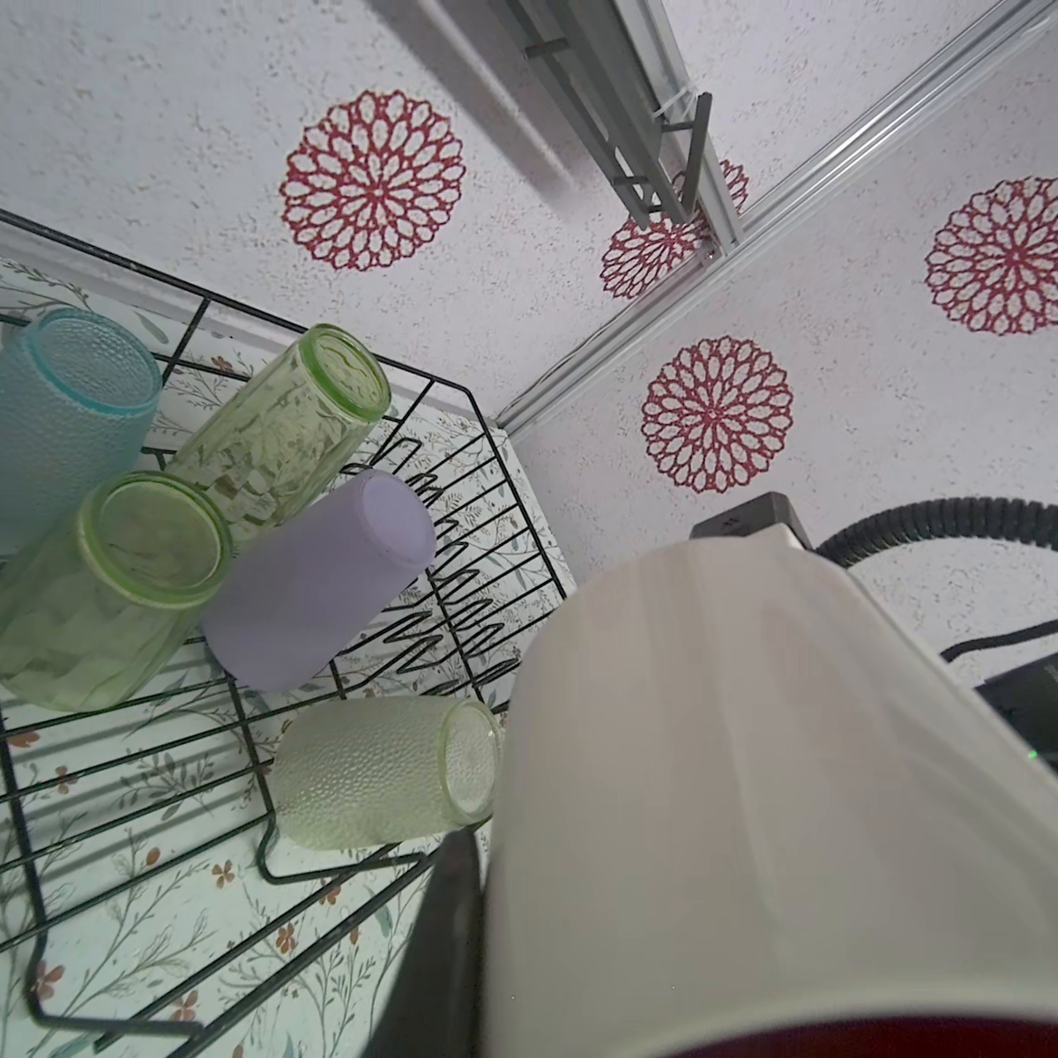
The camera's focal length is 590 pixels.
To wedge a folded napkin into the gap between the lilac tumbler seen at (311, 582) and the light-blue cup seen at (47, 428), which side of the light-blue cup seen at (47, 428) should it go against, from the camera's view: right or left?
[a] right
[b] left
a
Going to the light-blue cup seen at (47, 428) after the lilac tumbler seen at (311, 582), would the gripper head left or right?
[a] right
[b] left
b
